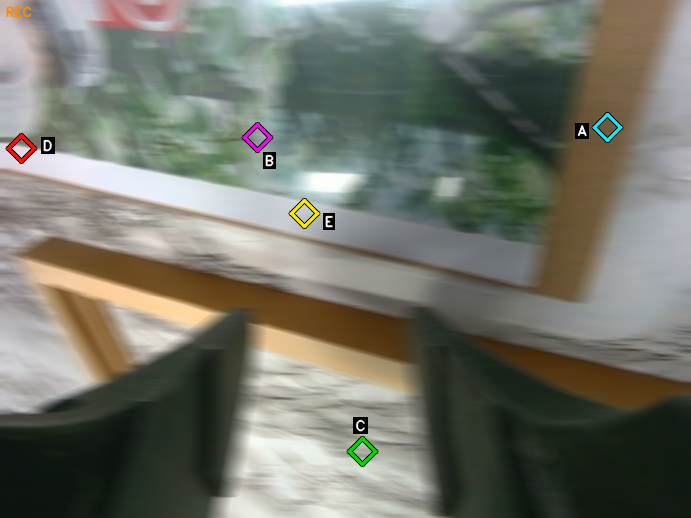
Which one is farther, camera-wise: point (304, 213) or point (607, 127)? point (304, 213)
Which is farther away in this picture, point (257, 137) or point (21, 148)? point (21, 148)
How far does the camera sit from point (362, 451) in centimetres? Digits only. 23.0
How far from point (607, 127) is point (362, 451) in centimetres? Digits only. 18.8
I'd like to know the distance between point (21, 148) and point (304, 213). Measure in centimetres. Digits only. 14.9
